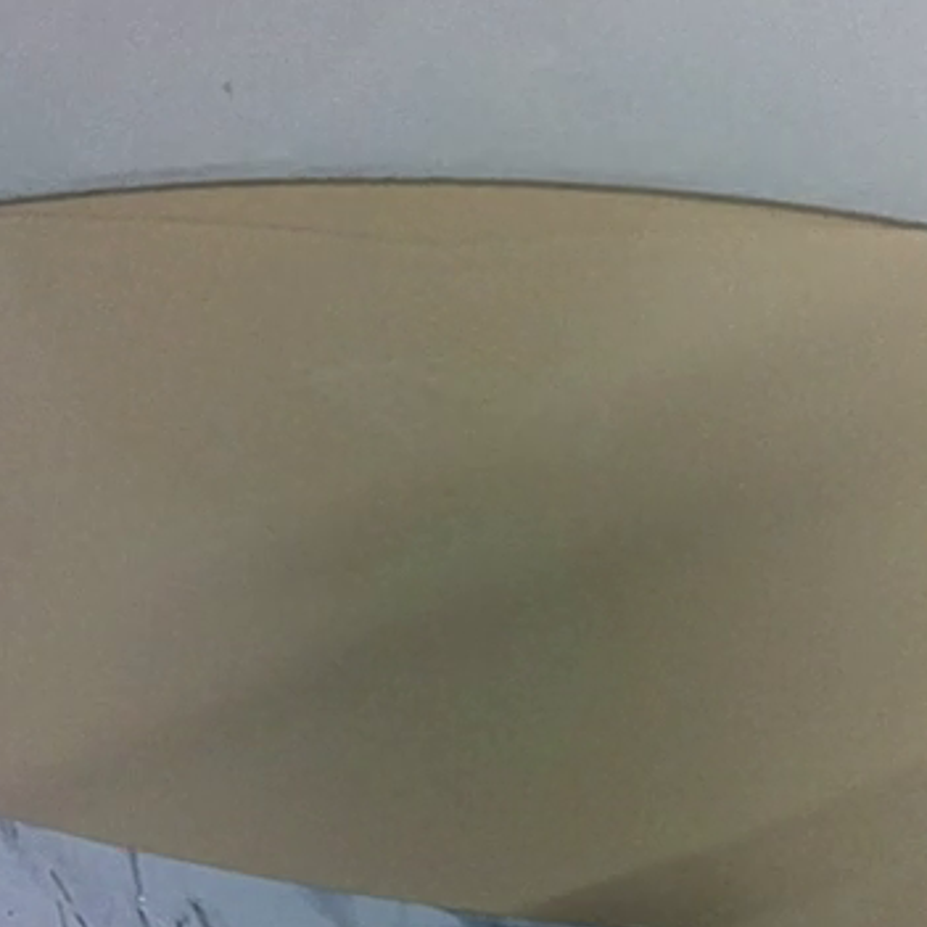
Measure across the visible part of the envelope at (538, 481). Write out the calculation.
Physical size ≈ 9.0 cm
Edges: (534, 189), (546, 918)
Size in the image = √((546 − 534)² + (918 − 189)²) = 729 px
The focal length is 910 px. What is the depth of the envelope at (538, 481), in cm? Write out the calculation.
Distance from the camera = focal length × physical size / size in the image = 910 × 9.0 / 729 = 11.2 cm
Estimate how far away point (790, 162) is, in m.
0.10
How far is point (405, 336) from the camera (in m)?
0.11
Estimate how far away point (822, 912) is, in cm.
10.7
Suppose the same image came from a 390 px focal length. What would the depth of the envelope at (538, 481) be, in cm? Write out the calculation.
Distance from the camera = focal length × physical size / size in the image = 390 × 9.0 / 729 = 4.8 cm
